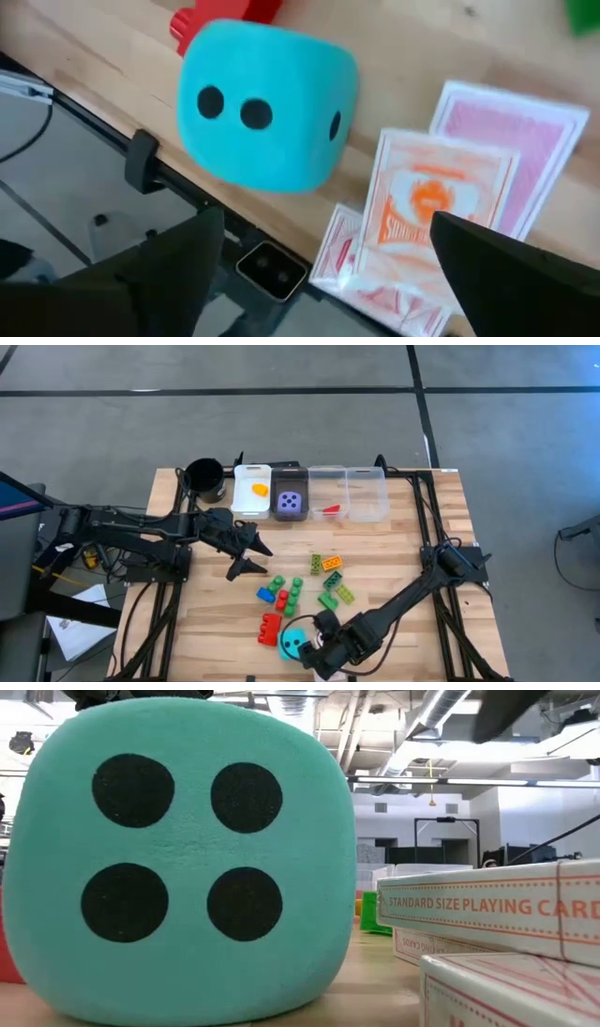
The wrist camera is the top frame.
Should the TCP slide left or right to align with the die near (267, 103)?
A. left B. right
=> A
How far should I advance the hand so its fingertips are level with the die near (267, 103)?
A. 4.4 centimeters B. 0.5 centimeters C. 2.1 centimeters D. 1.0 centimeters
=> A
